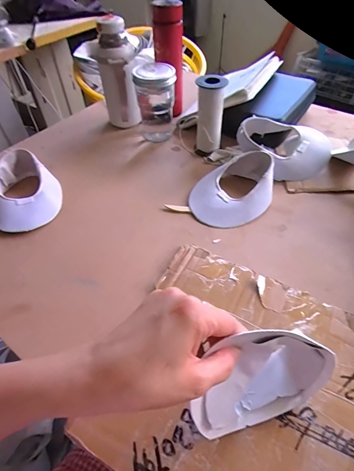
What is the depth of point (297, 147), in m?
0.525
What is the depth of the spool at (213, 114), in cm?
58.8
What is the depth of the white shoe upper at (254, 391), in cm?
26.5
